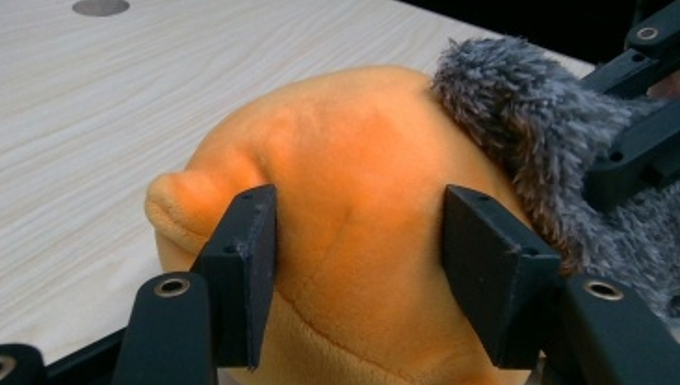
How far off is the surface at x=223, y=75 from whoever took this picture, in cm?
Close to 31.1 cm.
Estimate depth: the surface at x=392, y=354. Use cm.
Somewhere near 9.3 cm.
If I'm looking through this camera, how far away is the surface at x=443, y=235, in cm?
About 9.9 cm.
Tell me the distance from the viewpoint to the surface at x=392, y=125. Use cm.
The depth is 10.2 cm.
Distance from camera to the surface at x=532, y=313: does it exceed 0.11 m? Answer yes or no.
No
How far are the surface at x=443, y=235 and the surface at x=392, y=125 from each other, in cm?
I get 3.0 cm.
